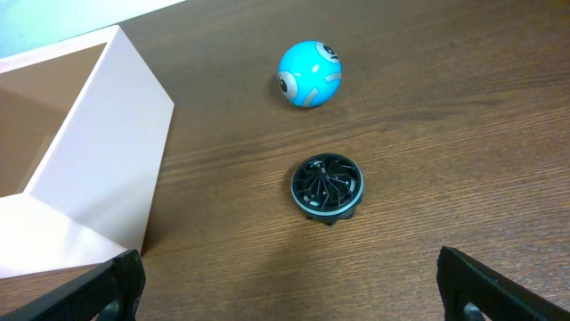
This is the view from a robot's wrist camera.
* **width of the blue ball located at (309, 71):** 0.06 meters
